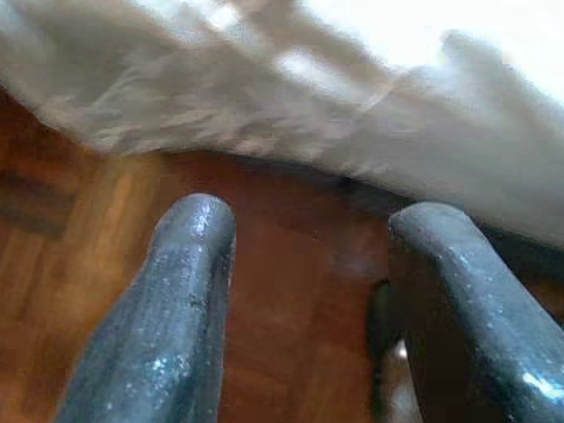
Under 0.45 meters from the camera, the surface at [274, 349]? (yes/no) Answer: no
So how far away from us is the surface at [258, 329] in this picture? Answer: about 0.685 meters
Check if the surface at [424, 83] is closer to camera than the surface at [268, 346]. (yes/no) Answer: yes
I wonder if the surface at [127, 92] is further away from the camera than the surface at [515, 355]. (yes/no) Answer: yes
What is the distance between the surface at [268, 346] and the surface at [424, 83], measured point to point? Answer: about 0.516 meters
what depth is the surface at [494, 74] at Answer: about 0.241 meters
